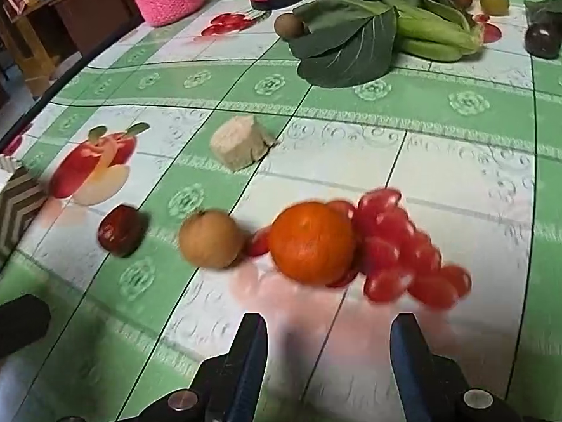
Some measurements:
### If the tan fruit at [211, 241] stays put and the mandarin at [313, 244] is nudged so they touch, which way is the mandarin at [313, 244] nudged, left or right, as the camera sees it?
left

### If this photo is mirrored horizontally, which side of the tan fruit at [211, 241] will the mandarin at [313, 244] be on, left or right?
left

